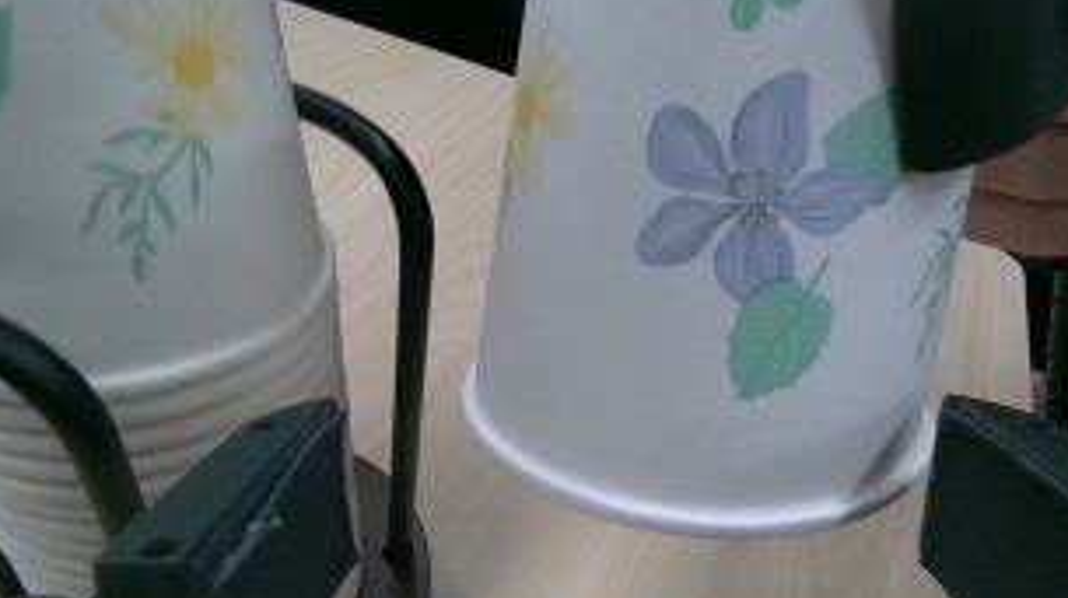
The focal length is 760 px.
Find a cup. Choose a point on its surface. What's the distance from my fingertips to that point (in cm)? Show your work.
Where the fingertips would meet: at (629, 442), depth ≈ 11.4 cm
Cup: at (702, 382), depth ≈ 8.7 cm
Forward = object depth − fingertip depth = 8.7 − 11.4 = -2.7 cm
Right of the fingertips ≈ 0.6 cm
Down from the fingertips ≈ -0.9 cm
Straight-line distance = √(forward² + right² + down²) = √((-2.7)² + 0.6² + (-0.9)²) = 2.9 cm
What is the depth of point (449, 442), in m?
0.267
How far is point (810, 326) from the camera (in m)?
0.085
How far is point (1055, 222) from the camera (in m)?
0.165
